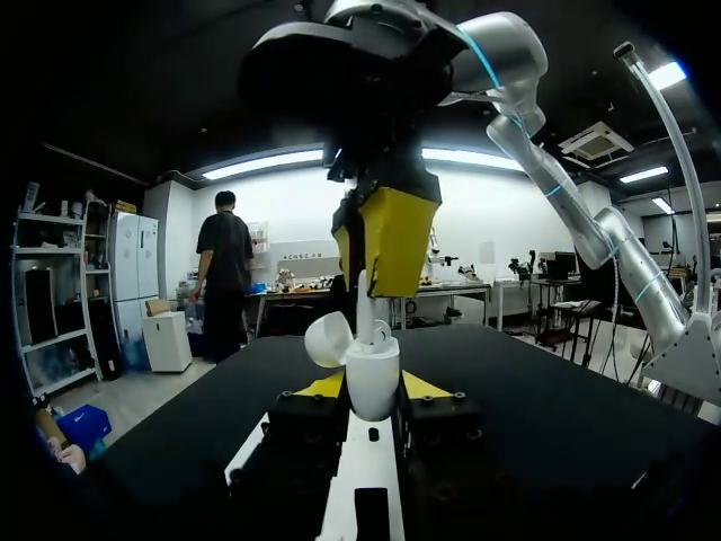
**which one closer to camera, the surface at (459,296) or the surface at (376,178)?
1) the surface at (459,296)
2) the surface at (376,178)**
2

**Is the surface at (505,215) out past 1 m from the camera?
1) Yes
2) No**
1

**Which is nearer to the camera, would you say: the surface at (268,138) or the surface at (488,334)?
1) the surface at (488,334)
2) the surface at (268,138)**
1

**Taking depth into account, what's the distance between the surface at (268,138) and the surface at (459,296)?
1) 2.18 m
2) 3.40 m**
2

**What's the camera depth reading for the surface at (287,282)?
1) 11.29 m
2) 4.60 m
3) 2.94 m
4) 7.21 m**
3

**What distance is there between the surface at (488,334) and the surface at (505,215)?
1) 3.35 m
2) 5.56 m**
1

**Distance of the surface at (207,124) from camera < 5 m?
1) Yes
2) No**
1

